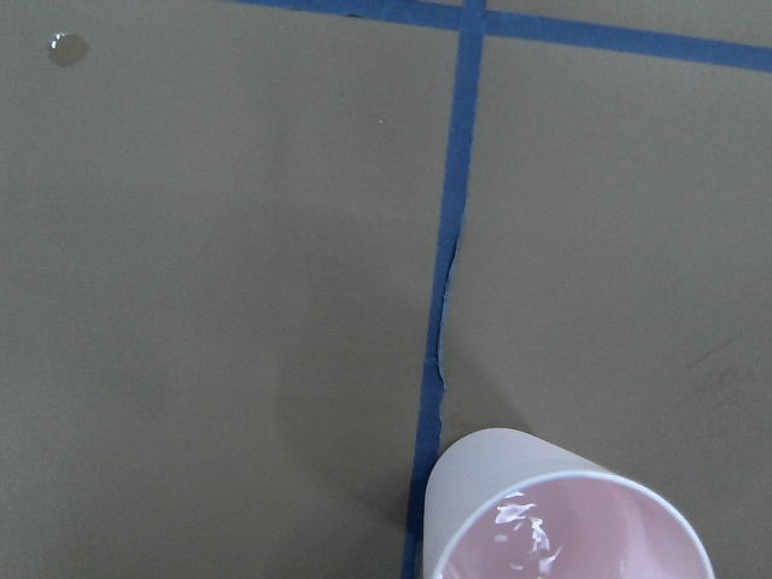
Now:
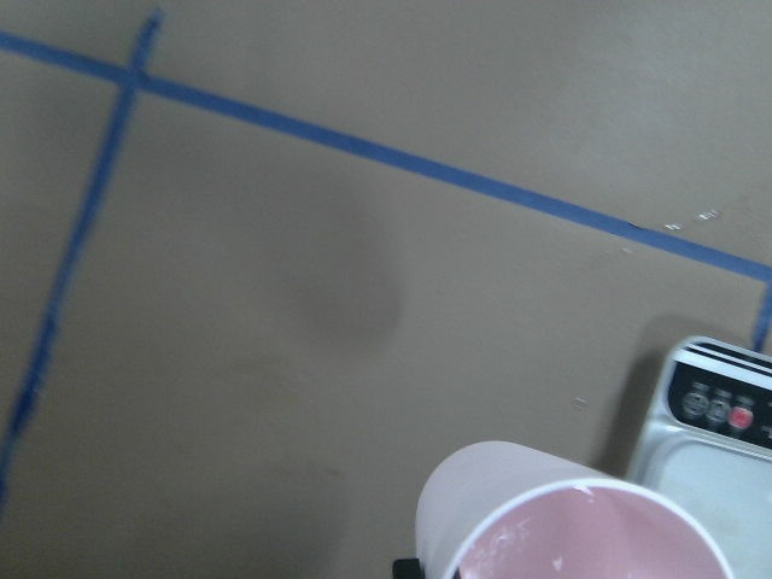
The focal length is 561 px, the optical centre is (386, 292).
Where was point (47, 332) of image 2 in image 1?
[426, 390]
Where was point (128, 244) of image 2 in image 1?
[511, 252]
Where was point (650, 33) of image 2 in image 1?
out of view
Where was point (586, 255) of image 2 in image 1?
out of view
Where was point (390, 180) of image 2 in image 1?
out of view
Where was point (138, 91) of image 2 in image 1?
[486, 36]
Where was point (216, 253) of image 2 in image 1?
[627, 244]
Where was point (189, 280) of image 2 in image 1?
[598, 286]
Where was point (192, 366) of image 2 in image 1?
[620, 401]
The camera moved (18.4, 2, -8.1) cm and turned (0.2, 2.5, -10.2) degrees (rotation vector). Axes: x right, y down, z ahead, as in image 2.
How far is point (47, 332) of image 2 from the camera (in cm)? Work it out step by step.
Same point in image 1: (426, 390)
Lens distortion: small
Without the rotation = (426, 390) rotated by (-0.2, -2.5, 10.2) degrees = (383, 395)
Parallax in x = 383 − 47 = 336 px
Pixels from centre = 383 − 386 = -3 px
Depth = (focal length × move right − pixels from centre × move ahead) ÷ parallax = (561 × 18.4 − (-3) × (-8.1)) ÷ 336 = (10322.4 − 24.3) ÷ 336 = 10298.1 ÷ 336 = 30.6 cm
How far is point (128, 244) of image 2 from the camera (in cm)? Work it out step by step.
Same point in image 1: (511, 252)
Lens distortion: small
Without the rotation = (511, 252) rotated by (-0.2, -2.5, 10.2) degrees = (491, 275)
Parallax in x = 491 − 128 = 363 px
Pixels from centre = 491 − 386 = 105 px
Depth = (focal length × move right − pixels from centre × move ahead) ÷ parallax = (561 × 18.4 − 105 × (-8.1)) ÷ 363 = (10322.4 − (-850.5)) ÷ 363 = 11172.9 ÷ 363 = 30.8 cm
